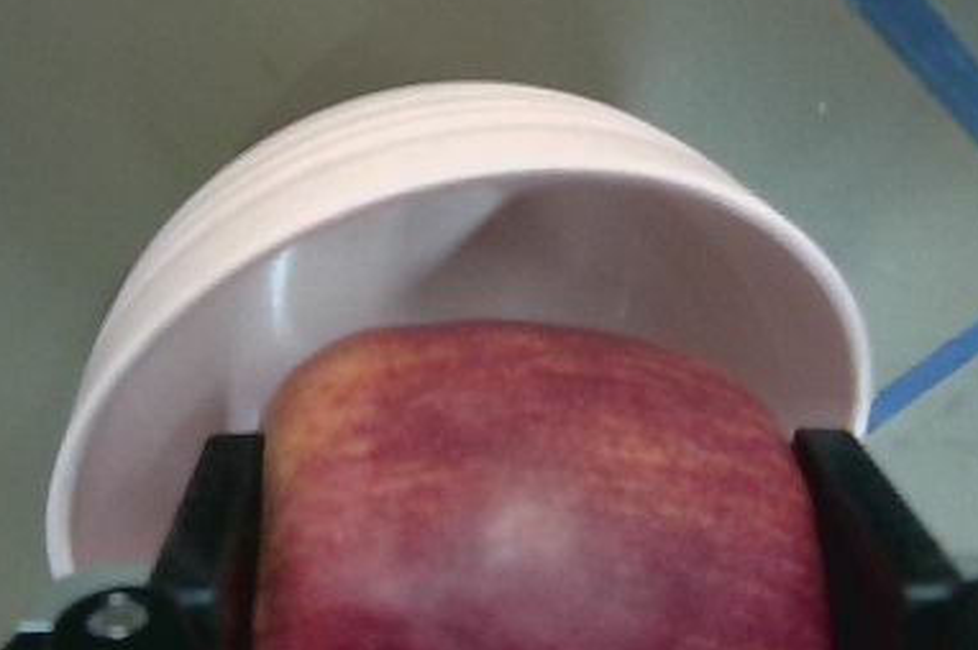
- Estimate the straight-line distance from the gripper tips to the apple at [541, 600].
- 40 millimetres
